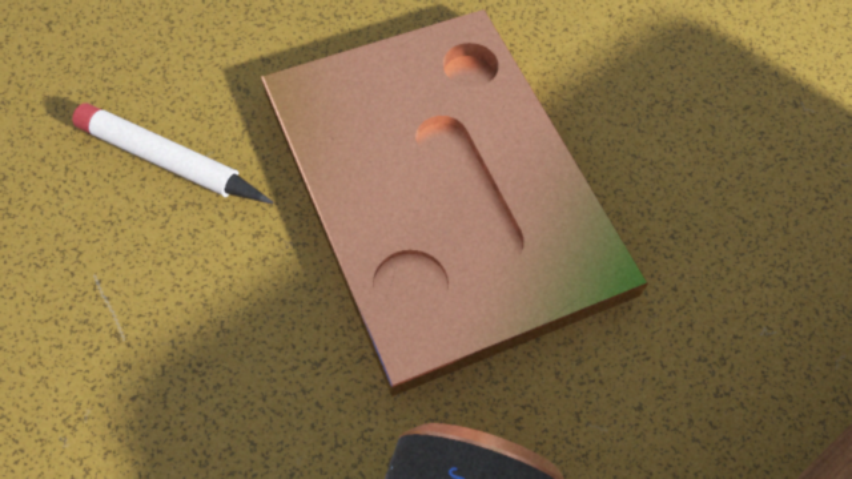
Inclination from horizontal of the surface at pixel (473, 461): 8 deg
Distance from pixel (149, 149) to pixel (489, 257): 13 centimeters
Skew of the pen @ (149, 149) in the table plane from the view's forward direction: 69 deg
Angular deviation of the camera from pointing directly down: 27 deg
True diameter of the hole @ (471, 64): 2 centimeters
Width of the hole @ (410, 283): 3 centimeters
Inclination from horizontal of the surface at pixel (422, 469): 38 deg
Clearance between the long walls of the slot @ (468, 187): 2 centimeters
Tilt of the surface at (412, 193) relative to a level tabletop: 0 deg
